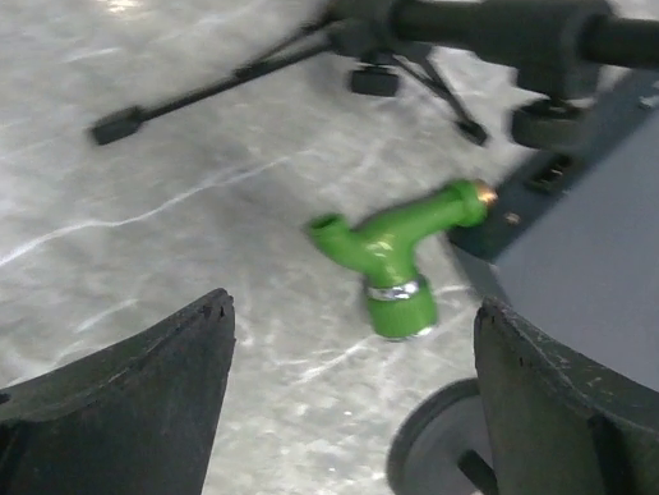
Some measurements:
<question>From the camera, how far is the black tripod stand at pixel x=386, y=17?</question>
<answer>19.1cm</answer>
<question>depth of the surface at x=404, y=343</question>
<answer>35.3cm</answer>
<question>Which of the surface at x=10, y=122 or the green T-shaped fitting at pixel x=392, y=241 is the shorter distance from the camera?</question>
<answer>the surface at x=10, y=122</answer>
